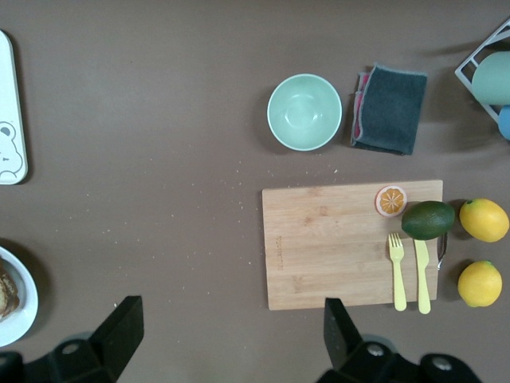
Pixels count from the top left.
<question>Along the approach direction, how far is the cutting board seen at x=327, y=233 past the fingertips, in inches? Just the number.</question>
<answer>15.8</answer>
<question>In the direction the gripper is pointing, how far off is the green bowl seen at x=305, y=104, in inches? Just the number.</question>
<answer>15.1</answer>
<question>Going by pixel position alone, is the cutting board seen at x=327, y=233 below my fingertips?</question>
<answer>no</answer>
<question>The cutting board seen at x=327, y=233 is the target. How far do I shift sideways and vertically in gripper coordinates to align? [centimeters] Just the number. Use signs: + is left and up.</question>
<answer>(-14.4, -6.2)</answer>
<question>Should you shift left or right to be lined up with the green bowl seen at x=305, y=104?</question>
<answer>right</answer>
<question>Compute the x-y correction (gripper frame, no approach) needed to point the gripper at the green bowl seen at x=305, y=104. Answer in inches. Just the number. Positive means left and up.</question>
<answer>(-3.8, 6.6)</answer>
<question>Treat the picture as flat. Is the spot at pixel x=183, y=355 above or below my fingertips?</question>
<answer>below</answer>
